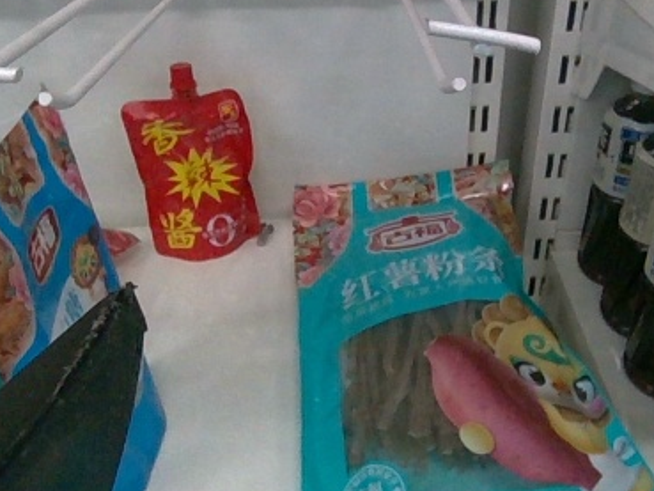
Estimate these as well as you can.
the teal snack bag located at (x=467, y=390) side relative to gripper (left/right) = right
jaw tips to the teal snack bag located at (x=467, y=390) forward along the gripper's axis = 22.0 centimeters
